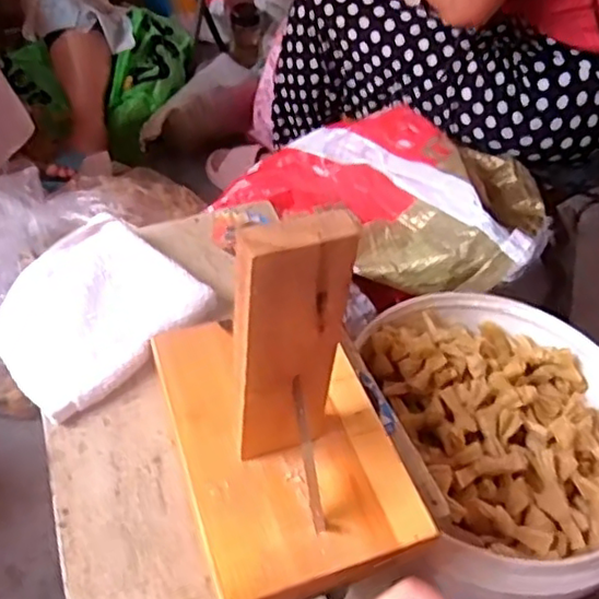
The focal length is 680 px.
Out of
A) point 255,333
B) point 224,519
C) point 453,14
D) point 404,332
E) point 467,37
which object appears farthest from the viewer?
point 467,37

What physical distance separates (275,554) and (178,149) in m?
1.12

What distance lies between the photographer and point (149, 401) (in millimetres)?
508

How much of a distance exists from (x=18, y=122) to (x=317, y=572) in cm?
95.5

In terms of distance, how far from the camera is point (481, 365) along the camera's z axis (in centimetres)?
71.3

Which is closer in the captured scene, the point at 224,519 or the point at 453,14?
the point at 224,519

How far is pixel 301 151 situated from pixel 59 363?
58.5cm

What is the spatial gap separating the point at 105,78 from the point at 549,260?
3.055ft

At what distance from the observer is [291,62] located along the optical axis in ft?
3.56

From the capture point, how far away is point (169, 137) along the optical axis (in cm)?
136.4

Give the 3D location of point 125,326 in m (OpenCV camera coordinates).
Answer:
(-0.138, 0.021, 0.533)

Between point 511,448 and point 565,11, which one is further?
point 565,11

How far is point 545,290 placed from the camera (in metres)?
1.21

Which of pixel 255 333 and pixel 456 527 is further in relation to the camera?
pixel 456 527

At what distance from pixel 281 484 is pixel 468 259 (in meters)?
0.44

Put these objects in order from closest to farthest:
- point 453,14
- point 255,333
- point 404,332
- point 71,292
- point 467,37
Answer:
point 255,333, point 71,292, point 404,332, point 453,14, point 467,37

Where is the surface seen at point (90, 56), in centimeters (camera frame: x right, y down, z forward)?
(-42.9, -49.9, 134.3)

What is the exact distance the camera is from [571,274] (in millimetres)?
1256

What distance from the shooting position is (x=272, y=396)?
0.40m

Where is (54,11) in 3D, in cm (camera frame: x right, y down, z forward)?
(-50.3, -59.1, 133.2)

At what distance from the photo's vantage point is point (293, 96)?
1.13 m

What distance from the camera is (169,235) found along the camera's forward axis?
2.110 ft

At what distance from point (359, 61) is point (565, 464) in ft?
2.15
